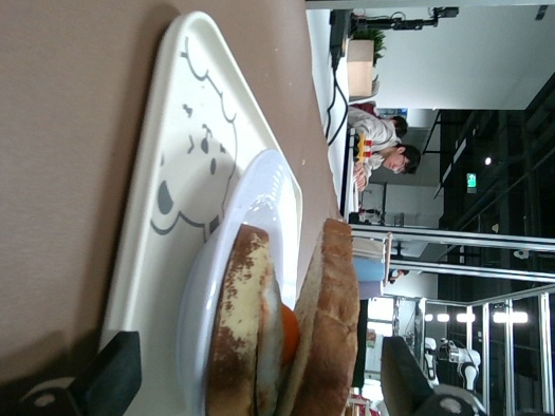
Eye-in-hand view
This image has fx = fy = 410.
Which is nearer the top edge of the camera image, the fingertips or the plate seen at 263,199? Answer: the plate seen at 263,199
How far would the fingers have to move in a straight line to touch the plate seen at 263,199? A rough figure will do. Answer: 0.14 meters
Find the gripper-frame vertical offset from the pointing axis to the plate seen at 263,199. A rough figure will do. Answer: up by 0.05 meters
